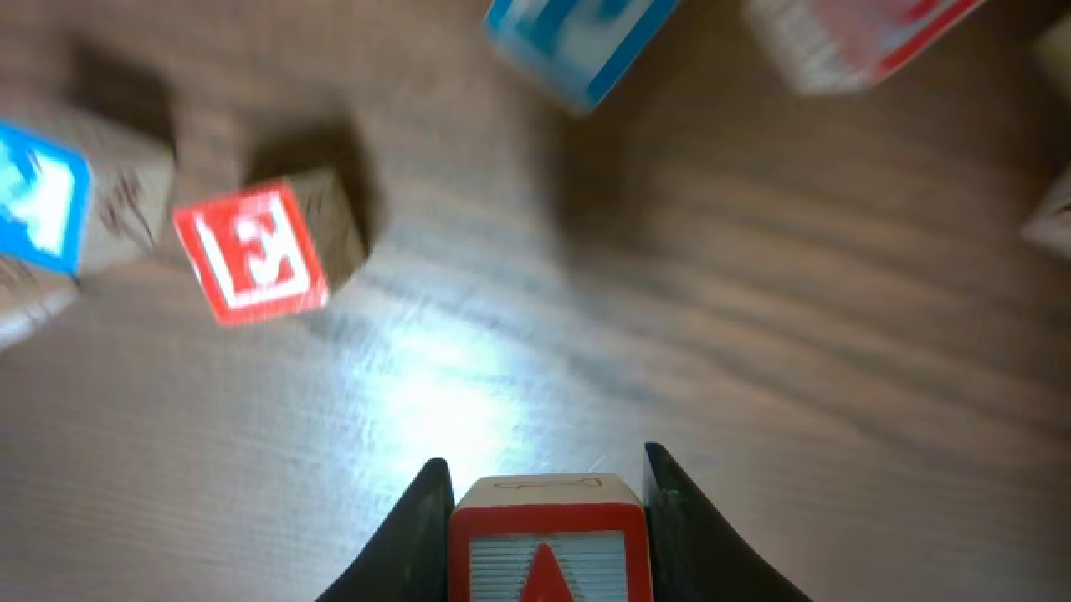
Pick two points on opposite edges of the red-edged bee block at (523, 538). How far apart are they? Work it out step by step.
Actual span ≈ 2.7 cm
Edge pixels: (450, 538), (646, 538)
Span in pixels = 646 − 450 = 196 px
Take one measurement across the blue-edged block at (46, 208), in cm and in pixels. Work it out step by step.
Actual span ≈ 3.1 cm
Edge pixels: (46, 139), (46, 268)
Span in pixels = 268 − 139 = 129 px
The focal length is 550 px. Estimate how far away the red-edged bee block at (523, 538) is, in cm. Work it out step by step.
Distance = focal length × actual span / span in pixels = 550 × 2.7 / 196 = 7.6 cm
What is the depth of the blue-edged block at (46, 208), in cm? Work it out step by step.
Distance = focal length × actual span / span in pixels = 550 × 3.1 / 129 = 13.2 cm
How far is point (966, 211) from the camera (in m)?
0.15
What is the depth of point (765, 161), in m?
0.15
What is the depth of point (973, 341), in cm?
16.2
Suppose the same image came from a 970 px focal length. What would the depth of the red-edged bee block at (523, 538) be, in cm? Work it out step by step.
Distance = focal length × actual span / span in pixels = 970 × 2.7 / 196 = 13.4 cm
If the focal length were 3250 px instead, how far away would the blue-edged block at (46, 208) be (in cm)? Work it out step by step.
Distance = focal length × actual span / span in pixels = 3250 × 3.1 / 129 = 78.1 cm
